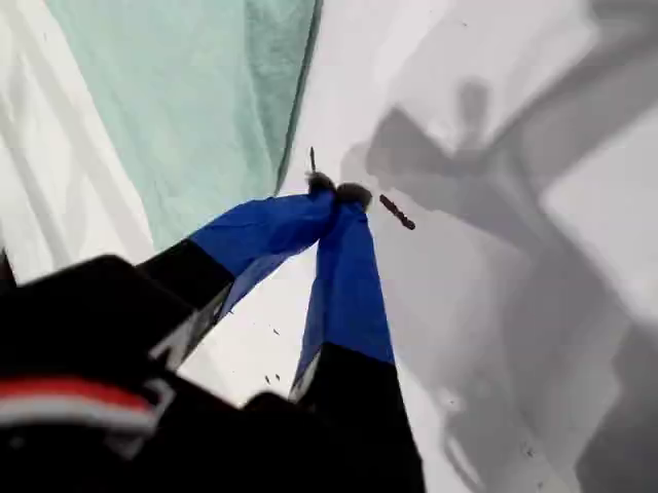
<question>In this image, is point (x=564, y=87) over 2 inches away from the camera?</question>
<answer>yes</answer>
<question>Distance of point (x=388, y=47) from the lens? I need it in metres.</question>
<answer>0.149 metres</answer>
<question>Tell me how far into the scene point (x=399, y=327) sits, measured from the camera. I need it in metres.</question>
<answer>0.173 metres</answer>
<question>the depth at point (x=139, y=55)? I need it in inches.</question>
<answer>10.0 inches</answer>
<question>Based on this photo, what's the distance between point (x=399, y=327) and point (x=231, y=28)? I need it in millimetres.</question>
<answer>128 millimetres</answer>
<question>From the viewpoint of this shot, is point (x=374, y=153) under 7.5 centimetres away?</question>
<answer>no</answer>
